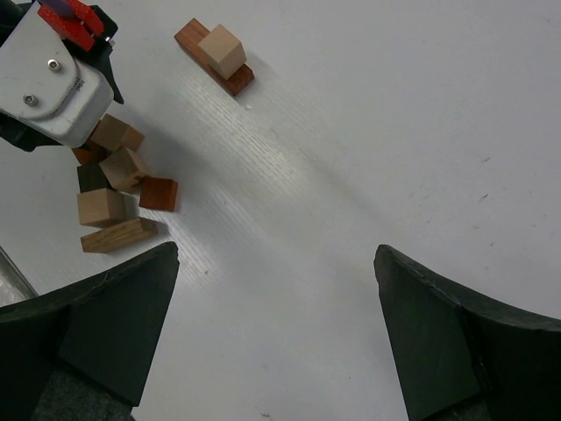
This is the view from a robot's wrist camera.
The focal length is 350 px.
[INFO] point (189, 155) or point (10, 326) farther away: point (189, 155)
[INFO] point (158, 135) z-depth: 35 cm
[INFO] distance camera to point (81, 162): 35 cm
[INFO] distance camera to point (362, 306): 31 cm
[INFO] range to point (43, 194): 35 cm
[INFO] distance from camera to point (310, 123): 34 cm
